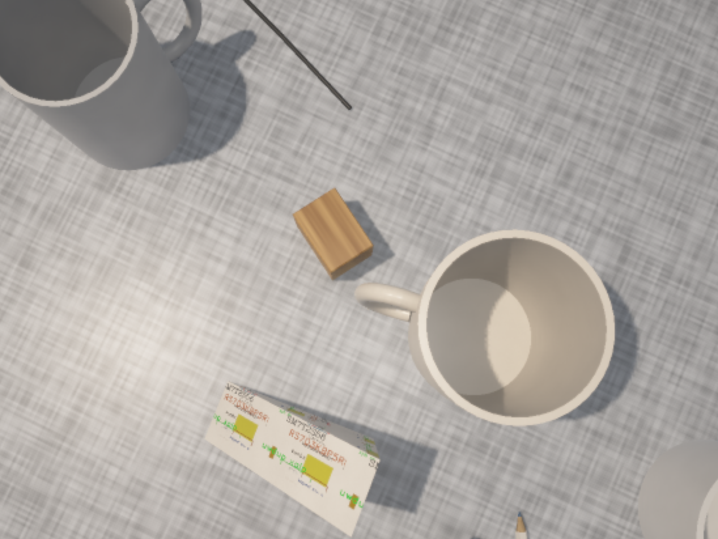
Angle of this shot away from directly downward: 9°
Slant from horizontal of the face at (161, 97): 90°
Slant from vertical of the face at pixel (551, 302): 3°
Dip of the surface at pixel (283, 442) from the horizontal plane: 40°
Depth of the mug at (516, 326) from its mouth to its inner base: 0.102m
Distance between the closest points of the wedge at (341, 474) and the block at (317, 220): 0.086m
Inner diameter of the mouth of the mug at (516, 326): 0.086m
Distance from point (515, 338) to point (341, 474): 0.150m
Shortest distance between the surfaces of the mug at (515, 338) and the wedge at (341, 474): 0.046m
